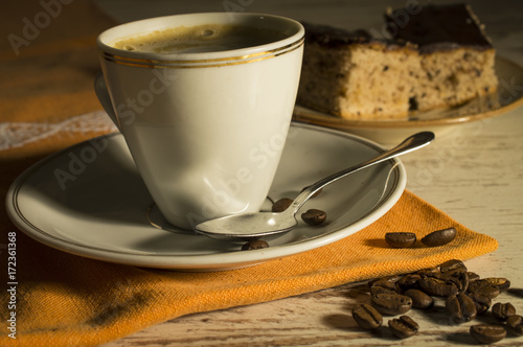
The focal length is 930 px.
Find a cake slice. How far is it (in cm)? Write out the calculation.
Location: (357, 74)
Edge pixels: (302, 63), (413, 86)
Size in pixels = √((413 − 302)² + (86 − 63)²) = 113 px
Physical size ≈ 4.8 cm
Distance from the camera = focal length × physical size / size in pixels = 930 × 4.8 / 113 = 39.5 cm
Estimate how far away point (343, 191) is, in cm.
30.3
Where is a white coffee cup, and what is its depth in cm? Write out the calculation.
Location: (204, 113)
Edge pixels: (202, 15), (204, 220)
Size in pixels = √((204 − 202)² + (220 − 15)²) = 205 px
Physical size ≈ 6.1 cm
Distance from the camera = focal length × physical size / size in pixels = 930 × 6.1 / 205 = 27.7 cm
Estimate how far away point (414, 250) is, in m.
0.28
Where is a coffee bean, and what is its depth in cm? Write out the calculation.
Location: (438, 285)
Edge pixels: (419, 282), (458, 291)
Size in pixels = √((458 − 419)² + (291 − 282)²) = 40 px
Physical size ≈ 1.1 cm
Distance from the camera = focal length × physical size / size in pixels = 930 × 1.1 / 40 = 25.6 cm
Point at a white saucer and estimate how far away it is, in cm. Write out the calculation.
Location: (119, 203)
Edge pixels: (9, 215), (402, 190)
Size in pixels = √((402 − 9)² + (215 − 190)²) = 394 px
Physical size ≈ 12.4 cm
Distance from the camera = focal length × physical size / size in pixels = 930 × 12.4 / 394 = 29.3 cm
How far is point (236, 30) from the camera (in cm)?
30.8
